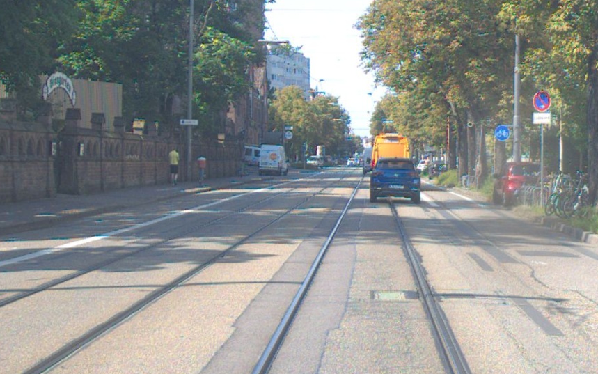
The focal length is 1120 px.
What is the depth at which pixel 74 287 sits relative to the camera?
44.1 ft

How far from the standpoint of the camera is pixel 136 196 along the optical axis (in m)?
42.7

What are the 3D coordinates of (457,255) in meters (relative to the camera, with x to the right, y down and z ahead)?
(2.61, 1.09, 18.44)

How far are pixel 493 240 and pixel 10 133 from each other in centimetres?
1643

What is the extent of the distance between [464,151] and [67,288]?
56.7m

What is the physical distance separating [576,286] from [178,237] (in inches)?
390

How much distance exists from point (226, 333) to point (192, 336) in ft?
1.04

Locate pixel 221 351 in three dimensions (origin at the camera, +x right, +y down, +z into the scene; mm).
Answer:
(-617, 1267, 9223)

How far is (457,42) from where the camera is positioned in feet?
156

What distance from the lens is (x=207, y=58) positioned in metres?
68.5

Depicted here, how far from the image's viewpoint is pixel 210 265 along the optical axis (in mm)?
16846

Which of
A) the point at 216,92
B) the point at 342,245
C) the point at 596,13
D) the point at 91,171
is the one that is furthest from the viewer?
the point at 216,92

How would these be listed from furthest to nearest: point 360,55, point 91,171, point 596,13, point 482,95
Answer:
point 360,55 > point 482,95 > point 91,171 > point 596,13

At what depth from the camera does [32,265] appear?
16712mm

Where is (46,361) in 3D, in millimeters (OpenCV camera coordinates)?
(-1897, 1253, 8746)

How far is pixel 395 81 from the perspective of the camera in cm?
7224

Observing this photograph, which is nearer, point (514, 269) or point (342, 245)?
point (514, 269)

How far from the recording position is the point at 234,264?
54.3ft

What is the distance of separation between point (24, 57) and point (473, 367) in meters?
34.7

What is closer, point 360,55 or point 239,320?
point 239,320

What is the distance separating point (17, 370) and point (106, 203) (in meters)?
29.3

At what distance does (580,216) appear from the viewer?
89.9 ft

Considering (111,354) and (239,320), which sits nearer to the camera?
(111,354)
